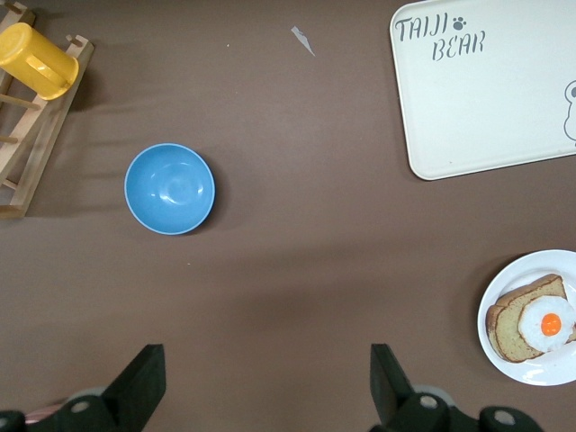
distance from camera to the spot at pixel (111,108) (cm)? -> ~55.3 cm
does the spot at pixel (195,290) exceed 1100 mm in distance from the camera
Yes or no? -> No
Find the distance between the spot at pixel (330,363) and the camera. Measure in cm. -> ~57.9 cm
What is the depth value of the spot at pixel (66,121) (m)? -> ~0.557 m
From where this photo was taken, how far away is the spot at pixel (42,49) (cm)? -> ~45.9 cm
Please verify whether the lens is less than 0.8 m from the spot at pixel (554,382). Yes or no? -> Yes
